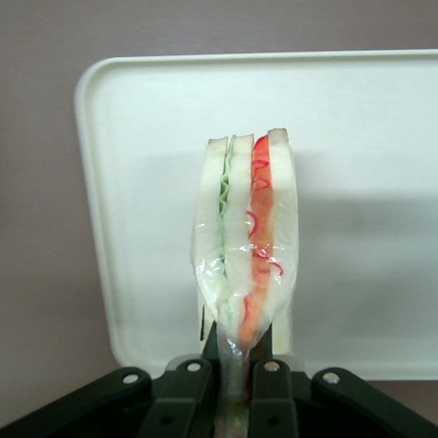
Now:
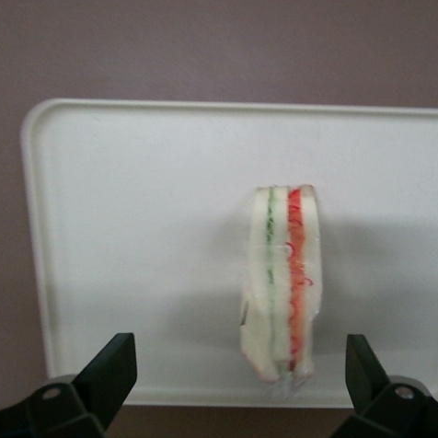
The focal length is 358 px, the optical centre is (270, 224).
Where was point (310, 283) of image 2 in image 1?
moved
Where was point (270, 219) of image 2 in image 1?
moved
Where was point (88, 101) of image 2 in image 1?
[142, 59]
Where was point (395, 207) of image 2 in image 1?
out of view
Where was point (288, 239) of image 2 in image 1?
moved
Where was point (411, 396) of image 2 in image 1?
on the gripper
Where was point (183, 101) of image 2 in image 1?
[243, 54]
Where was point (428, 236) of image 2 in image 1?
out of view
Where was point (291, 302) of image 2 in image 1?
moved
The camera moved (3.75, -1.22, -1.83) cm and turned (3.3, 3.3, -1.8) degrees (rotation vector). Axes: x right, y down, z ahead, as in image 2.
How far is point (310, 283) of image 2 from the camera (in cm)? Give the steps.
Match in image 1: it moved, so can't triangulate
Depth by eye ≈ 24.1 cm
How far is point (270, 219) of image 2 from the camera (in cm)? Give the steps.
Match in image 1: it moved, so can't triangulate
Depth by eye ≈ 26.3 cm
